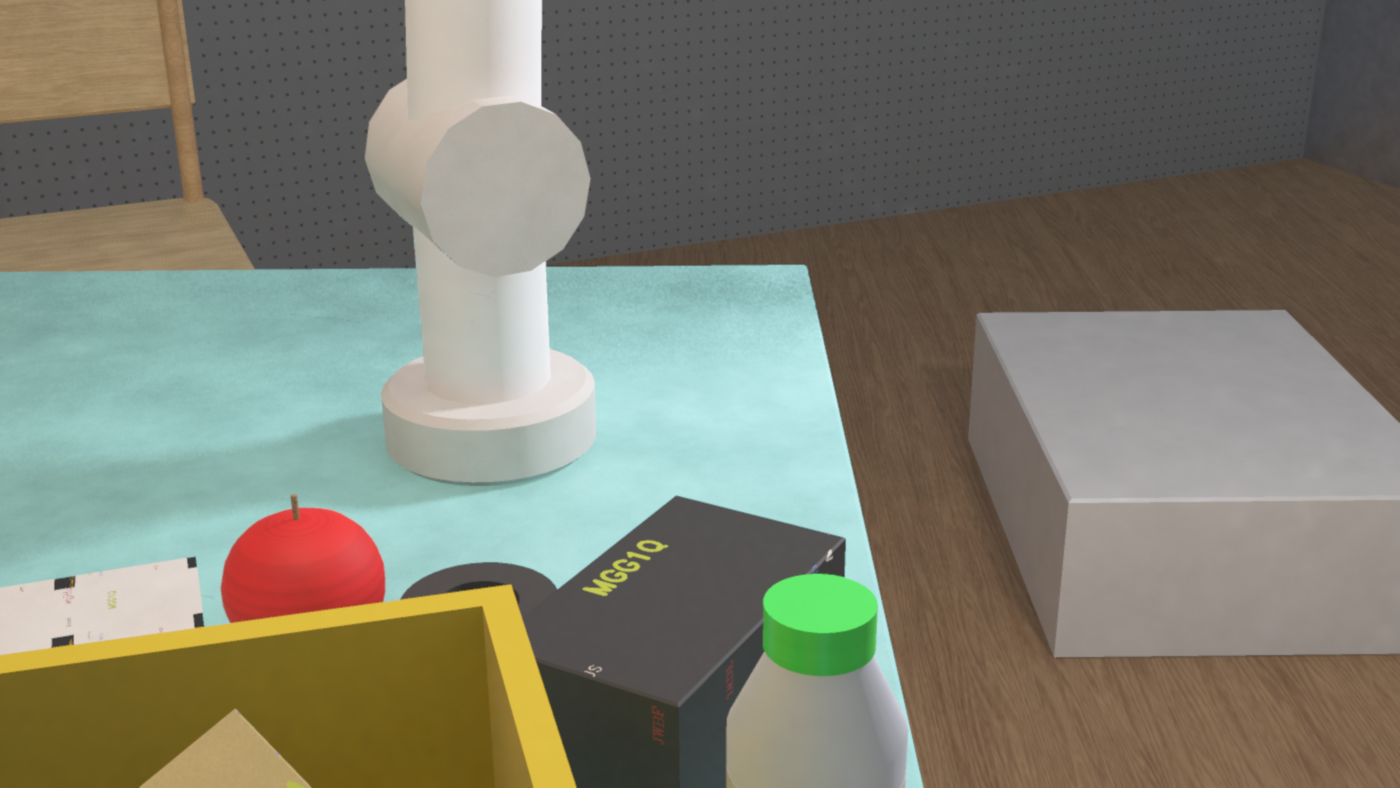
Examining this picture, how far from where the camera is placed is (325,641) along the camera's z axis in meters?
0.419

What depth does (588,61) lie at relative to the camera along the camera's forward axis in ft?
11.115

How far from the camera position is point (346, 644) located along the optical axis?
0.421 m

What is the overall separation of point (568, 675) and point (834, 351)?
101.26 inches

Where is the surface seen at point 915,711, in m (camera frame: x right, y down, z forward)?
(0.263, 0.387, 1.940)

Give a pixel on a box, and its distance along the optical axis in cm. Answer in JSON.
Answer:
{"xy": [665, 641], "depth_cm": 49.7}

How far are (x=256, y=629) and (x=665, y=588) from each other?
15.2cm

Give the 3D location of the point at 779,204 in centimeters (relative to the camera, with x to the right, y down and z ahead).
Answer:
(18.5, -44.2, 370.5)

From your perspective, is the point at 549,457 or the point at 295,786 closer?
the point at 295,786

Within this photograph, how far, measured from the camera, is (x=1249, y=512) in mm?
1962

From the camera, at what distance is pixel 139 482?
0.768m

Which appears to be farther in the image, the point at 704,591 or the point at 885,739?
the point at 704,591

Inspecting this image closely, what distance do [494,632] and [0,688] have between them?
0.406 feet

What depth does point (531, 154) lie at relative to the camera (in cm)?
71.4

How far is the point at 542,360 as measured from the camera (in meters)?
0.777

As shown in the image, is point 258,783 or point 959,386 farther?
point 959,386

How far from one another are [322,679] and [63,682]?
0.064 meters

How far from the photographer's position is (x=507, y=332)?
2.476 ft
